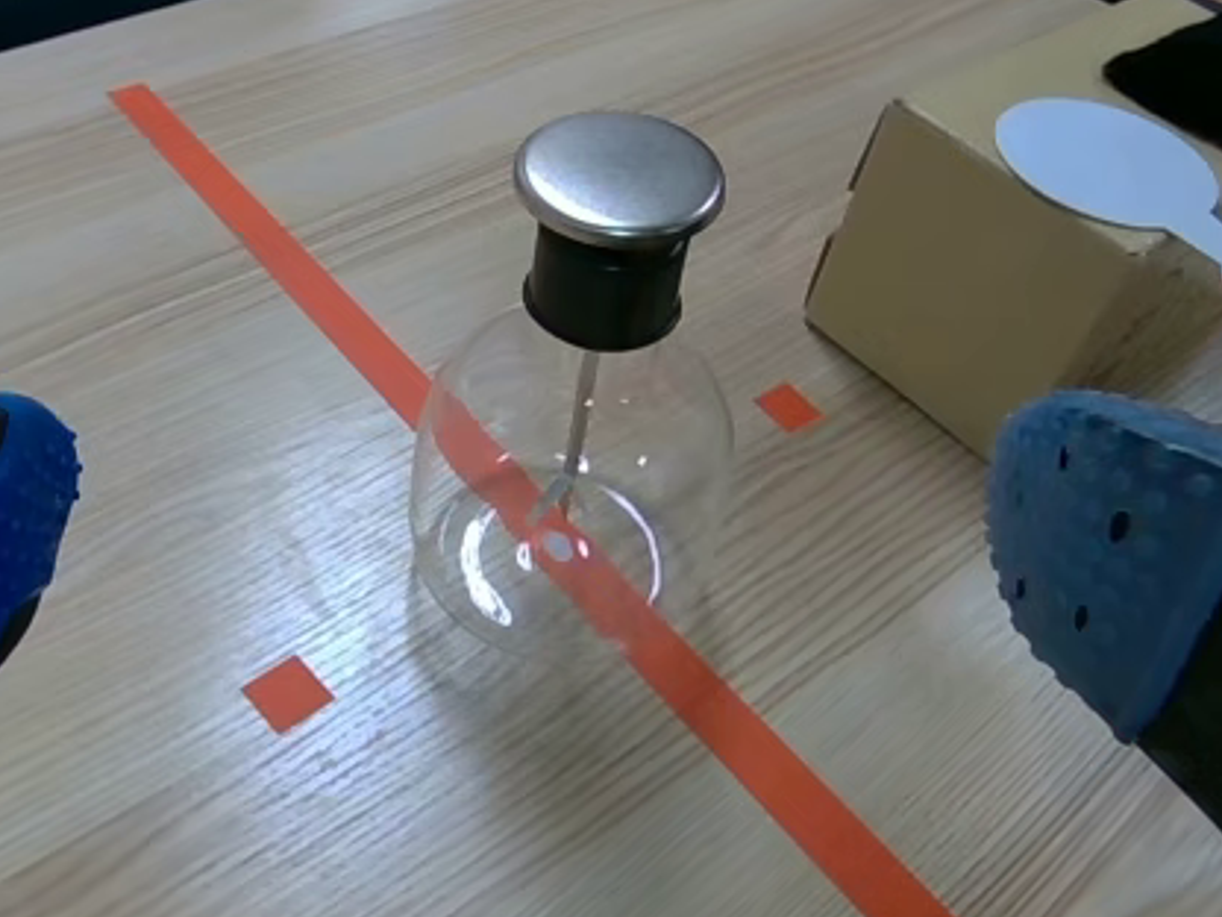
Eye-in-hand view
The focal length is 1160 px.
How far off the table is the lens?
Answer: 31.1 centimetres.
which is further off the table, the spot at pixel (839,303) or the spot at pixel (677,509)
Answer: The spot at pixel (677,509).
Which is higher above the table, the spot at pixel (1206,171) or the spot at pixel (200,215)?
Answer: The spot at pixel (1206,171).
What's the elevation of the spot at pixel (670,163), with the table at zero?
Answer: 15.4 centimetres.
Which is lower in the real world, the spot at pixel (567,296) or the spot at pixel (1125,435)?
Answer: The spot at pixel (567,296).
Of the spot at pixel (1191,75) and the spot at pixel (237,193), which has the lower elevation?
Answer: The spot at pixel (237,193).
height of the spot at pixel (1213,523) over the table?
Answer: 25.0 centimetres.
